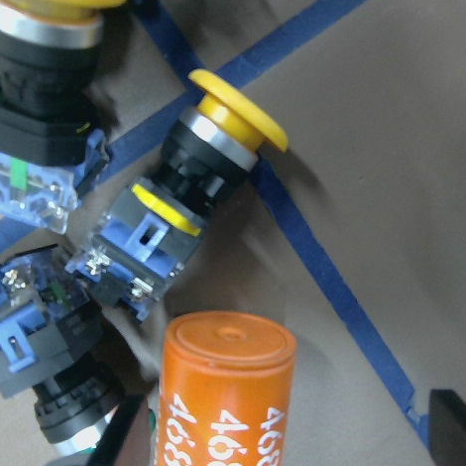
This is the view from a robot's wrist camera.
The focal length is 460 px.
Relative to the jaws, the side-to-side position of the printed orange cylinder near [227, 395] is 19 mm left.
